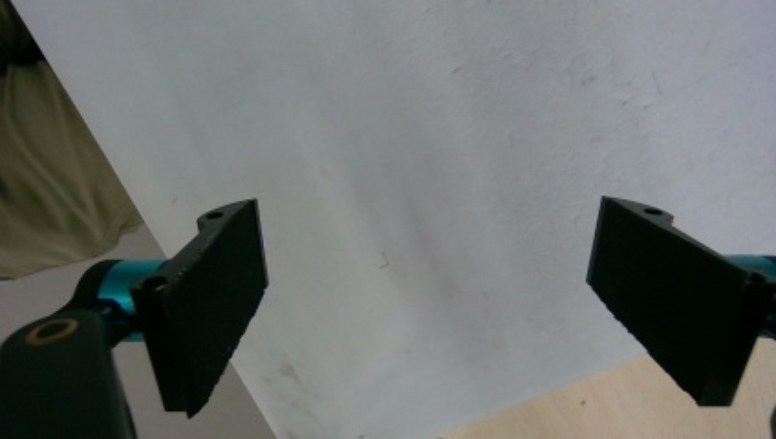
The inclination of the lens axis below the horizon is 79°.
